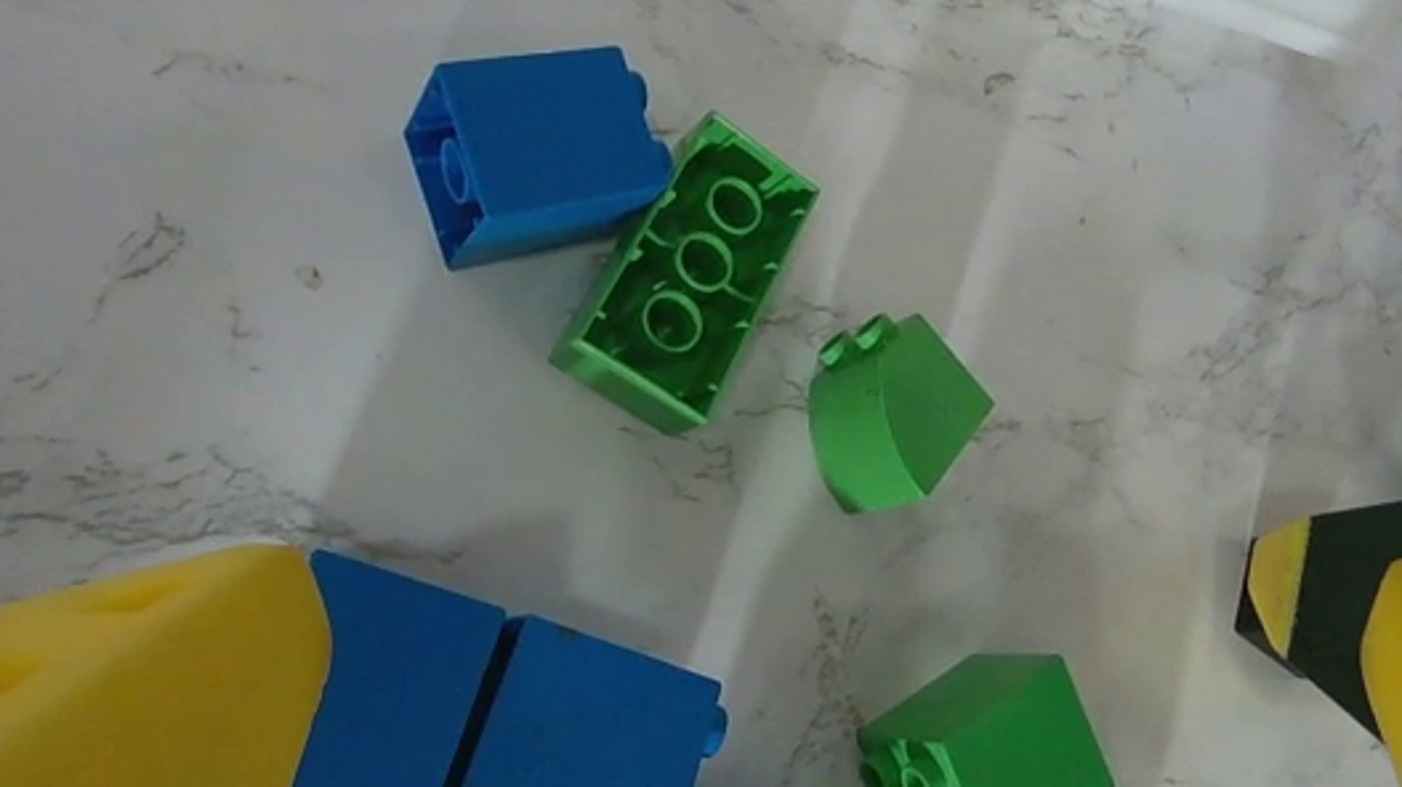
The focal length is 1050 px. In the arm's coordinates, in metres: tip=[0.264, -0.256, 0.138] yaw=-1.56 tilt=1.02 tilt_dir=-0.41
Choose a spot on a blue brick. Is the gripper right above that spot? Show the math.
Blue brick: pixel (408, 639)
Where the gripper would land: (524, 637)
Error right in the picture ≈ -0.018 m
Error up in the picture ≈ -0.001 m
Picture right, in the arm's axes = (cos(yaw), sin(yaw)) = (cos(-1.56), sin(-1.56)) = (0.011, -1.000)
Picture up, in the arm's axes = (-sin(yaw), cos(yaw)) = (1.000, 0.011)
Move = error right × picture right + error up × picture up = -0.018 × (0.011, -1.000) + (-0.001) × (1.000, 0.011) = (-0.001, 0.018) m
Goal = tip + move = (0.264, -0.256) + (-0.001, 0.018) = (0.263, -0.238) m
Distance to move = √((-0.001)² + 0.018²) = 0.018 m
Lined up (within 0.02 m)? 0.018 < 0.02, so yes
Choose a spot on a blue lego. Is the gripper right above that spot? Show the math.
Blue lego: pixel (538, 155)
Where the gripper would land: (524, 637)
Error right in the picture ≈ -0.008 m
Error up in the picture ≈ 0.087 m
Picture right, in the arm's axes = (cos(yaw), sin(yaw)) = (cos(-1.56), sin(-1.56)) = (0.011, -1.000)
Picture up, in the arm's axes = (-sin(yaw), cos(yaw)) = (1.000, 0.011)
Move = error right × picture right + error up × picture up = -0.008 × (0.011, -1.000) + 0.087 × (1.000, 0.011) = (0.087, 0.009) m
Goal = tip + move = (0.264, -0.256) + (0.087, 0.009) = (0.351, -0.247) m
Distance to move = √(0.087² + 0.009²) = 0.087 m
Lined up (within 0.02 m)? 0.087 ≥ 0.02, so no
